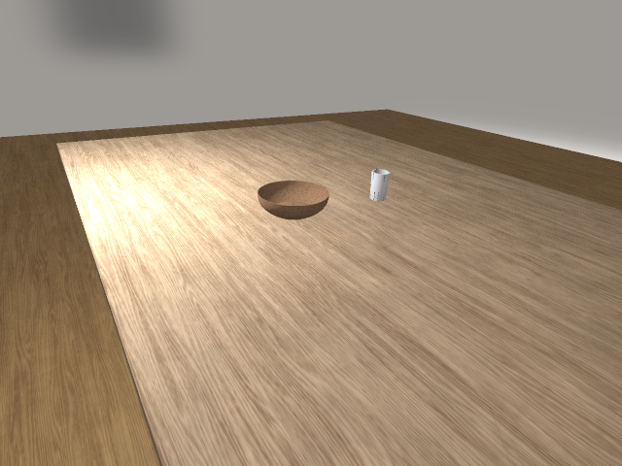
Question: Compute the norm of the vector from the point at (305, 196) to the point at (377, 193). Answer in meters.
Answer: About 0.14 metres.

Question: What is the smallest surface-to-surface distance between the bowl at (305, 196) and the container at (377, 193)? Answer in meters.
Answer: About 0.11 metres.

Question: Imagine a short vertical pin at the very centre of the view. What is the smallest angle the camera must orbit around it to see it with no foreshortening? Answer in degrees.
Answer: About 27°.

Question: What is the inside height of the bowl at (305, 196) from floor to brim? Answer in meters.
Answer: About 0.03 metres.

